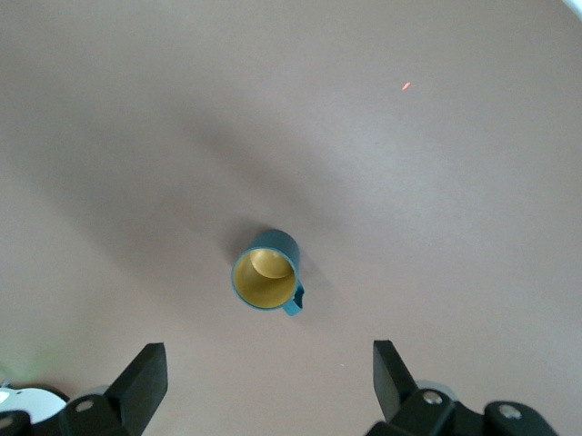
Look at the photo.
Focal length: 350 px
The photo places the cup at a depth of 51.0 centimetres.
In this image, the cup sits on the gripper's left.
